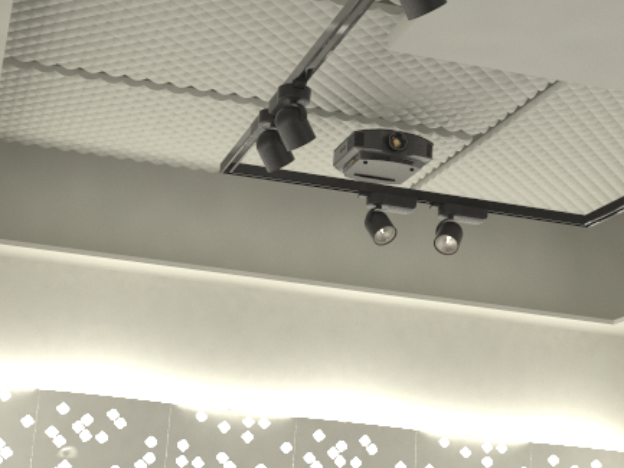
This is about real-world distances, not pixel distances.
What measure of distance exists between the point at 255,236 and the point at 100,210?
0.77 meters

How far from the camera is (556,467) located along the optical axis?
627cm

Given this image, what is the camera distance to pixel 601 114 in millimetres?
4943

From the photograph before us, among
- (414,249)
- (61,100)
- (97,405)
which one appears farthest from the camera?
(414,249)

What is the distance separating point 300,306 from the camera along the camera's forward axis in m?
6.24

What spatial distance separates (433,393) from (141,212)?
1685mm

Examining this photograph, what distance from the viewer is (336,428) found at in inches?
236

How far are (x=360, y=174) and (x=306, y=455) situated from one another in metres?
1.62

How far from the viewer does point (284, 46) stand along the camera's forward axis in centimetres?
451

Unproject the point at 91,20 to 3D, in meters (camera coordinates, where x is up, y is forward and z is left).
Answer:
(0.74, 4.38, 0.76)

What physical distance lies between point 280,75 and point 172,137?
3.11 ft

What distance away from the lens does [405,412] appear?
20.6 ft

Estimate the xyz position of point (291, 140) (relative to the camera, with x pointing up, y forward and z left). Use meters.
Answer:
(0.27, 3.65, 0.06)

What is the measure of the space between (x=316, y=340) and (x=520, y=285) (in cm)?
115

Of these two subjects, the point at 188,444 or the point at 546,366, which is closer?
the point at 188,444

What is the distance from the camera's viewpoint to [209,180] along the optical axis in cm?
626

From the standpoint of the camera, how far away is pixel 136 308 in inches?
236

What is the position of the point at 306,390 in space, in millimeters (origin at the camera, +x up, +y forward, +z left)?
(-754, 6153, 29)

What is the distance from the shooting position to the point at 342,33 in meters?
3.33

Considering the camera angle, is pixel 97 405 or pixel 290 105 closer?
pixel 290 105

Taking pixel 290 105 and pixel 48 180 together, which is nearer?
pixel 290 105

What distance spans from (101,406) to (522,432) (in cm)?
213

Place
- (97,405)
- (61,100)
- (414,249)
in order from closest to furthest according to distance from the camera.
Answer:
(61,100), (97,405), (414,249)
